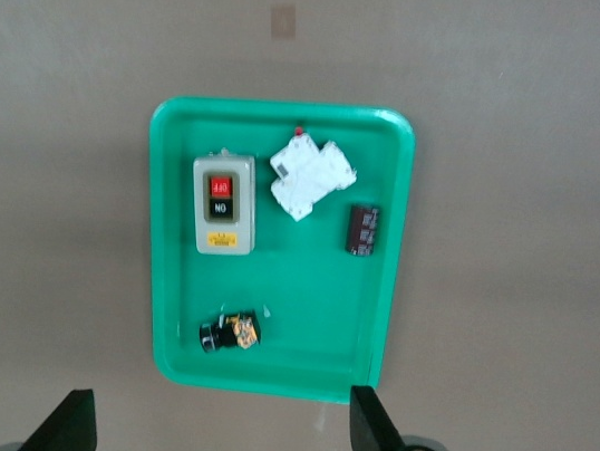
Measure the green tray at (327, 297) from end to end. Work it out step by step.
Physical size ~ 32.8 cm
Endpoints: (261, 392), (285, 103)
Apparent size = sqrt((285 - 261)**2 + (392 - 103)**2) = 290 px
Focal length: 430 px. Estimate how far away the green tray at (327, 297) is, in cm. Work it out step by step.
Depth = focal length * physical size / apparent size = 430 * 32.8 / 290 = 48.6 cm
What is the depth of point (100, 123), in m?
0.469
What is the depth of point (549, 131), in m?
0.415
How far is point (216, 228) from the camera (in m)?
0.431
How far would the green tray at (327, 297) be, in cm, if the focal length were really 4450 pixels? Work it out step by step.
Depth = focal length * physical size / apparent size = 4450 * 32.8 / 290 = 503.3 cm
